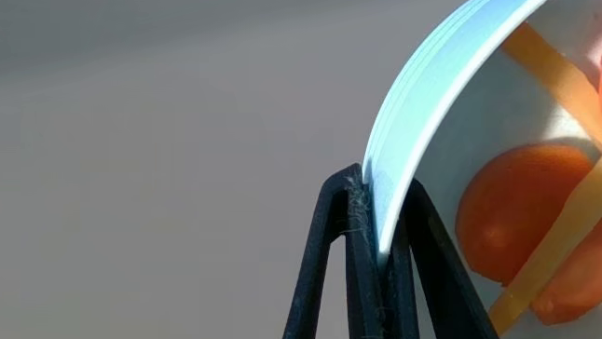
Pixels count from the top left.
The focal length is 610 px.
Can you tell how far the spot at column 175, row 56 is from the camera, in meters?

Approximately 0.313 meters.

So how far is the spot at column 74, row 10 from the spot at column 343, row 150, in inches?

Approximately 6.6 inches.

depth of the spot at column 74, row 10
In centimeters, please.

Approximately 28.4 centimeters.

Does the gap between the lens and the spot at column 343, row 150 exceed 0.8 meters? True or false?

False.

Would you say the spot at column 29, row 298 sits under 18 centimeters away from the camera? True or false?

False.

